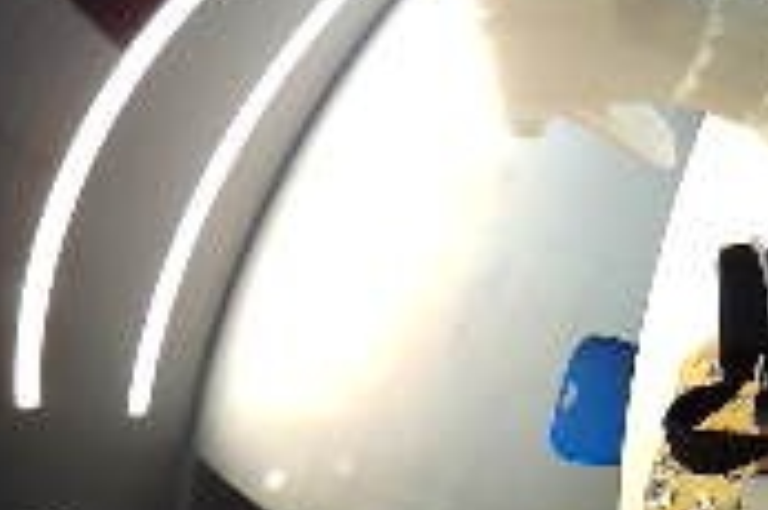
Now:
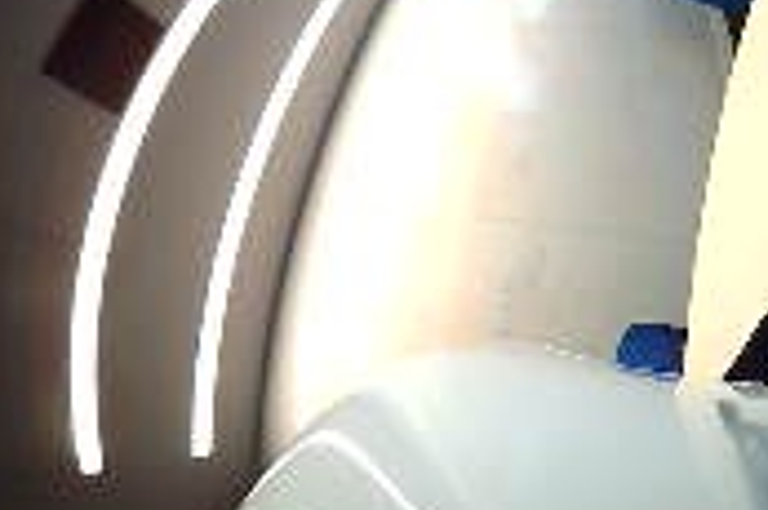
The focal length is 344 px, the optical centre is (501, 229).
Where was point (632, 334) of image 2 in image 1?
[584, 350]
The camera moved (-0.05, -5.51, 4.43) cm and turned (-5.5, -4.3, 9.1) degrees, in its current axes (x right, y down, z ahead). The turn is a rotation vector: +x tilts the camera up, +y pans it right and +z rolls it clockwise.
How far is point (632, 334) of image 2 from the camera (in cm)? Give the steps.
Same point in image 1: (584, 350)
Lens distortion: too large to triangulate
Estimated depth ≈ 61.2 cm
